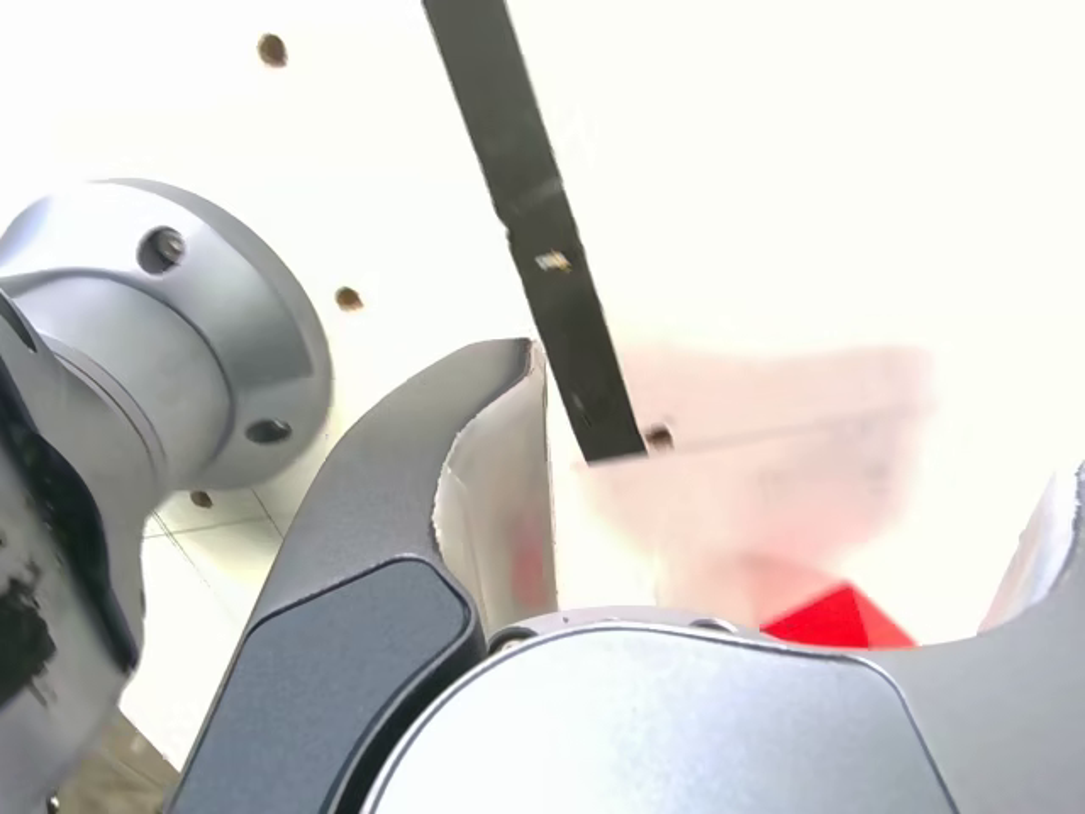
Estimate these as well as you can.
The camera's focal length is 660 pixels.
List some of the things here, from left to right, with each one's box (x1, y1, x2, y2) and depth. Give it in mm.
- black flat strip: [424, 0, 644, 461], 159 mm
- red block: [761, 583, 915, 650], 224 mm

